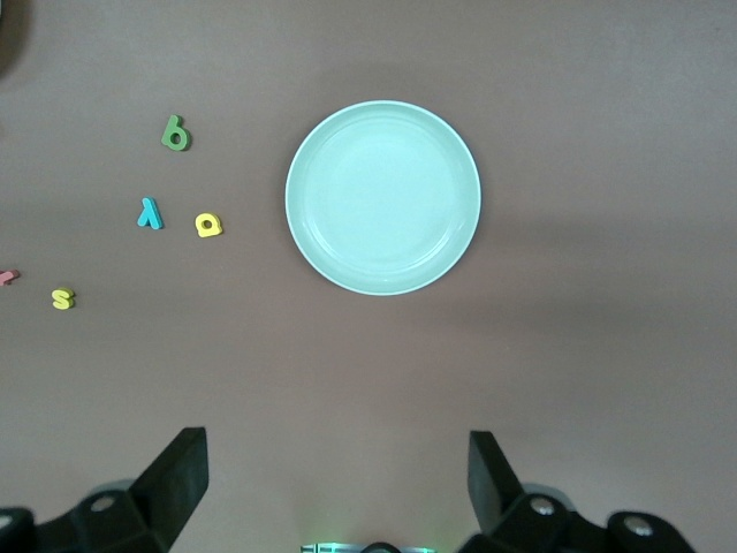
**For a student exercise: find the displacement, in the gripper frame, from the fingertips to the green plate at (382, 196). [meters] Roughly is fine.**
0.03 m right, then 0.11 m up, then 0.32 m forward

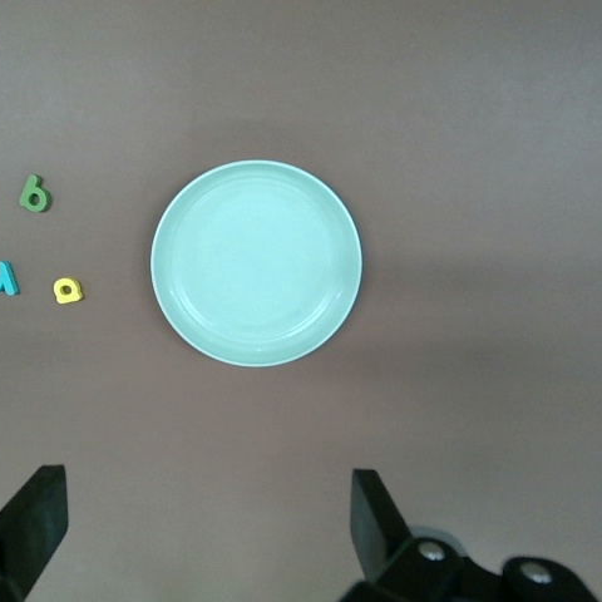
**For a student exercise: find the displacement, in the gripper frame, from the fingertips to the green plate at (256, 264). [meters] Roughly is fine.**
0.02 m right, then 0.06 m up, then 0.32 m forward

